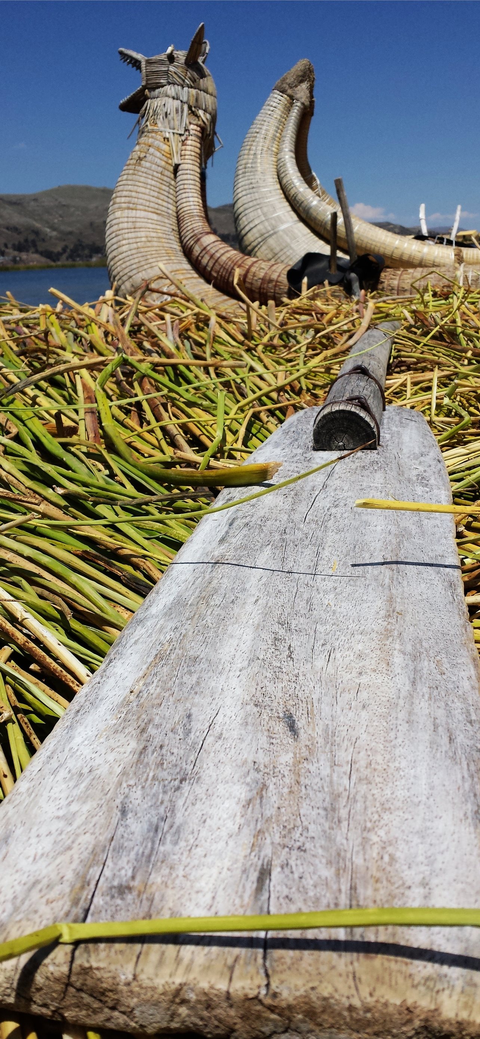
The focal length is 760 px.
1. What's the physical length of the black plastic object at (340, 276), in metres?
0.568 m.
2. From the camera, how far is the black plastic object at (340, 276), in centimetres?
439.1 cm.
